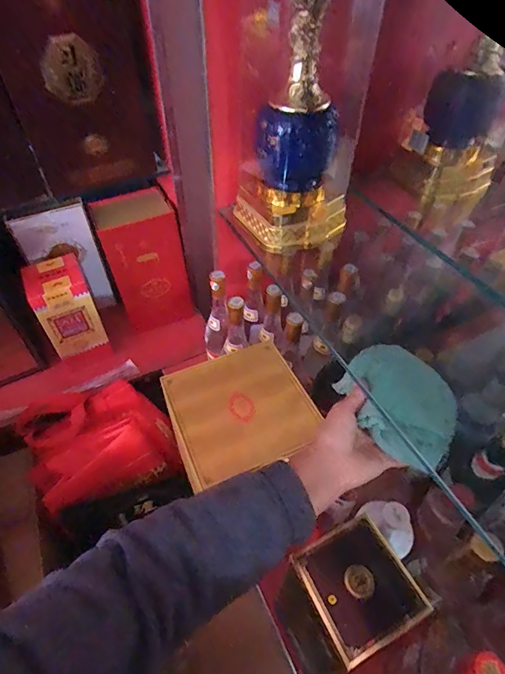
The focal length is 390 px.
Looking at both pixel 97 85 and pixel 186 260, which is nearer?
pixel 97 85

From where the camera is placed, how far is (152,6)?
1.884ft

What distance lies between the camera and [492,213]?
1340 mm

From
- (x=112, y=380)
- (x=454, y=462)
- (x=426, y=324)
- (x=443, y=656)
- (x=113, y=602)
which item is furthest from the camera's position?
(x=112, y=380)

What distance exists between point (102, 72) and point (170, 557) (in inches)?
27.51

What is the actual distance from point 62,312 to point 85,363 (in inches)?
7.94

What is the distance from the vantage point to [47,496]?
2.290ft

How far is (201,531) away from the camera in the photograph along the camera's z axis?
1.051 feet

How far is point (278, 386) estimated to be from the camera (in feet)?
2.002

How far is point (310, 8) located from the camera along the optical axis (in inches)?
16.92

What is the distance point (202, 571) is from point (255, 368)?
34.5 cm

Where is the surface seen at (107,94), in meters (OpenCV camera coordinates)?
(-0.249, -0.414, 0.661)

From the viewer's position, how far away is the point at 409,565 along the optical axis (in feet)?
1.802

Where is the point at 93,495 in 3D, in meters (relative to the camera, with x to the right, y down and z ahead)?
(-0.310, 0.307, 0.753)

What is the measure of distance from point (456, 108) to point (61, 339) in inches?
33.60

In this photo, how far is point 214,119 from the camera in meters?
0.558

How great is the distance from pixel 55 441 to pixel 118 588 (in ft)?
2.059

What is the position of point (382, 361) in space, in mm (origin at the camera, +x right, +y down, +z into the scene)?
(148, 28, 460)

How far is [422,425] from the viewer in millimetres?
413

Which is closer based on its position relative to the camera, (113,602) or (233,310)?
(113,602)

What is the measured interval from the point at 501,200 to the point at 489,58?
0.865 meters

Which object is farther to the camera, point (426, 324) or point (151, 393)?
point (151, 393)

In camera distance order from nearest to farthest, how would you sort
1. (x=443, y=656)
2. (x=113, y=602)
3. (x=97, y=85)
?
(x=113, y=602)
(x=443, y=656)
(x=97, y=85)
